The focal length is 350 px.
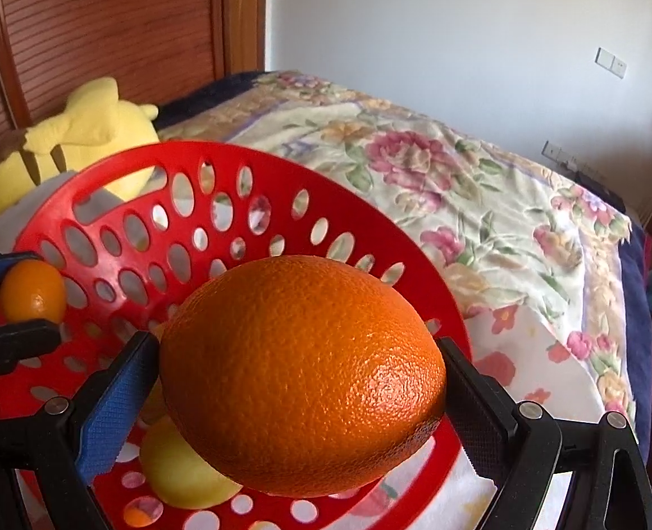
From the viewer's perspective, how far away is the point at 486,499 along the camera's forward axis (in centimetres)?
17.0

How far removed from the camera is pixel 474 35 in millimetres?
1298

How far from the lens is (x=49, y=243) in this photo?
15.8 cm

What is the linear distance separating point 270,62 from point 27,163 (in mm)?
1945

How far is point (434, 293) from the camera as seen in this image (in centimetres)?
16.6

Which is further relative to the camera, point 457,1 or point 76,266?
point 457,1

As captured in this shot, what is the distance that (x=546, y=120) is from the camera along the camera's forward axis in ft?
4.581

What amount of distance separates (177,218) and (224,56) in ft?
3.383

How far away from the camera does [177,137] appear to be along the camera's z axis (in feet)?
2.428

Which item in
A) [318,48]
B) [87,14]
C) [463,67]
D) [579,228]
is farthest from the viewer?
[318,48]

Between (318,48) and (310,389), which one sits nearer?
(310,389)

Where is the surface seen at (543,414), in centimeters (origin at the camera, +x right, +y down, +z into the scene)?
(5.6, 3.9, 6.9)

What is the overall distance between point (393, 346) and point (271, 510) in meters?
0.104

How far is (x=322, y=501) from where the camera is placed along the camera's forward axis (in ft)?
0.396

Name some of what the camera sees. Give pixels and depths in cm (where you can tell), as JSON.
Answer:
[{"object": "wooden wardrobe", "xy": [22, 5]}, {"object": "basket", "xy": [123, 179]}, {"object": "flowered bed quilt", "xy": [471, 202], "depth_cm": 80.4}]

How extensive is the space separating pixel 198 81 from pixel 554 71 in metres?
1.589

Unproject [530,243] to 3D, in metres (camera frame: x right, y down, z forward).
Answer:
(0.498, -0.041, 0.734)

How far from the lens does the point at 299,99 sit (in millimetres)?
991
